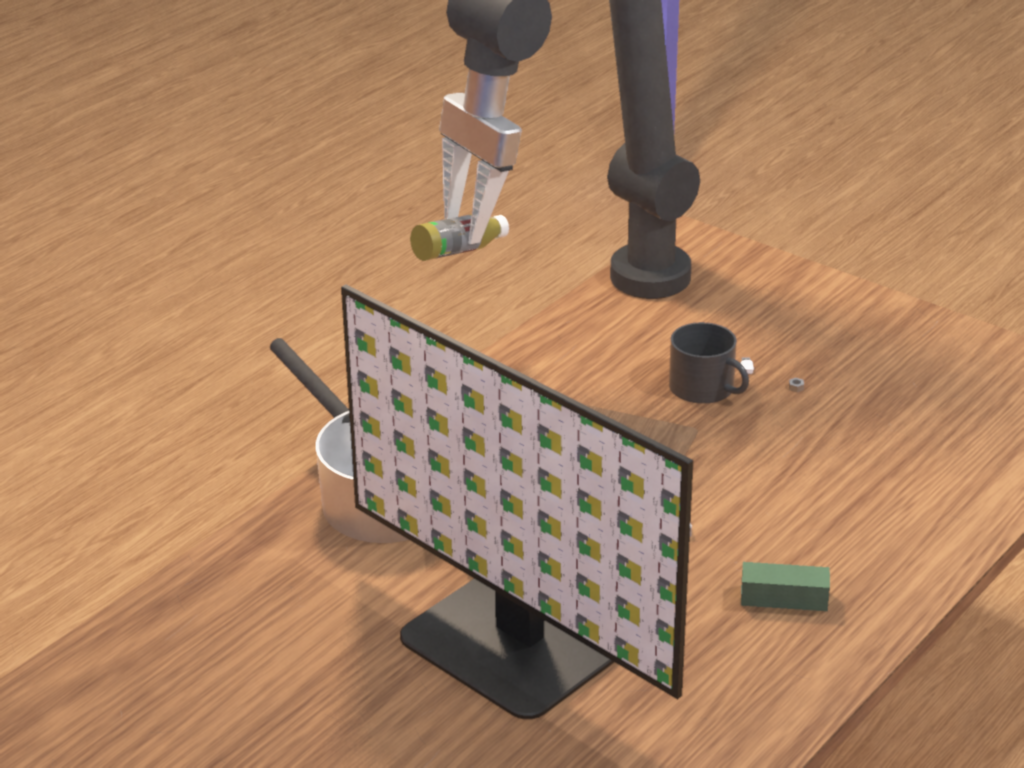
- estimated depth of the bottle at <452, 236>: 2.72 m
- farthest of the monitor at <518, 515> and the mug at <704, 363>: the mug
- the block at <785, 586> distance from lens: 2.41 m
- farther target (the surface at <301, 463>, the surface at <860, 726>): the surface at <301, 463>
- nearer to lens (the surface at <560, 626> / the surface at <490, 350>): the surface at <560, 626>
- range to the surface at <283, 689>: 2.32 m
- the surface at <540, 723> depth (from camera): 2.27 m
- the surface at <337, 426> / the block at <785, 586> distance: 0.61 m
